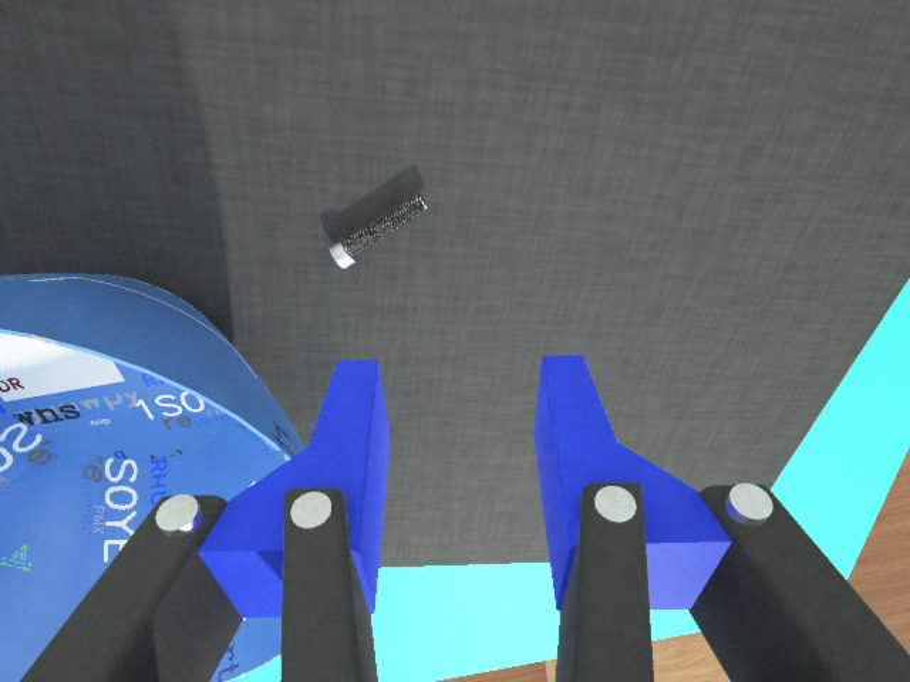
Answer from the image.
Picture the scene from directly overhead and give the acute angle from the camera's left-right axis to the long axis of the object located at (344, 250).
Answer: about 32 deg
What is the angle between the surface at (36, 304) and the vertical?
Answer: about 22 deg
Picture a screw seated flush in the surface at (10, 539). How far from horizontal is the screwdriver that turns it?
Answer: about 29 deg
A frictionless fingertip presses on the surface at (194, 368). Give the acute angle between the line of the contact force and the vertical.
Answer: about 73 deg
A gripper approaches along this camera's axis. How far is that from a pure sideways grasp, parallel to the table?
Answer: about 52 deg
